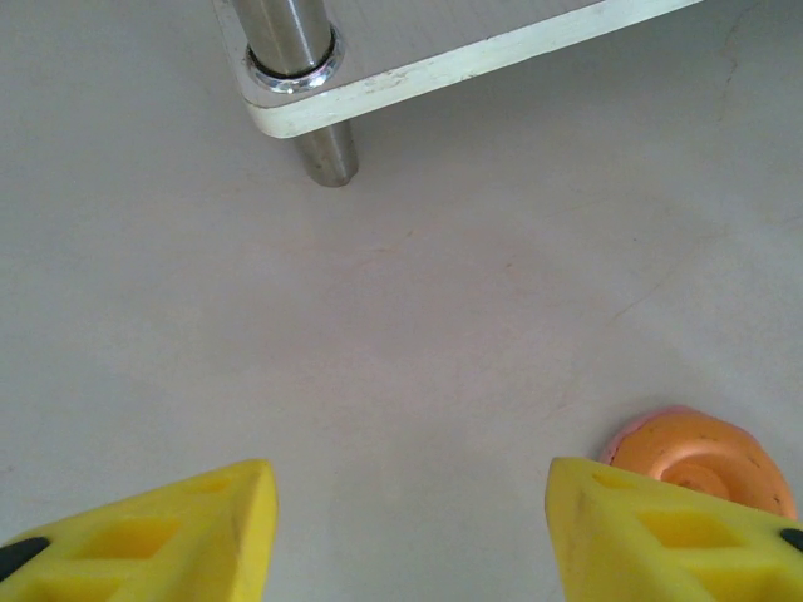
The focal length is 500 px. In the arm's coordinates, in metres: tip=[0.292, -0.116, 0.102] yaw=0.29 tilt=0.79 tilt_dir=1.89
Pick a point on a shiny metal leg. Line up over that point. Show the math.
Shiny metal leg: pixel (289, 31)
Spot straight below the gripper: (416, 479)
Error right in the image ≈ -0.033 m
Error up in the image ≈ 0.117 m
Image right, in the arm's axes = (cos(yaw), sin(yaw)) = (cos(0.29), sin(0.29)) = (0.958, 0.286)
Image up, in the arm's axes = (-sin(yaw), cos(yaw)) = (-0.286, 0.958)
Move = error right × image right + error up × image up = -0.033 × (0.958, 0.286) + 0.117 × (-0.286, 0.958) = (-0.065, 0.103) m
New position = tip + move = (0.292, -0.116) + (-0.065, 0.103) = (0.227, -0.013) m
Length of the move = √((-0.065)² + 0.103²) = 0.122 m
Already lined up (within 0.02 m)? 0.122 ≥ 0.02, so no
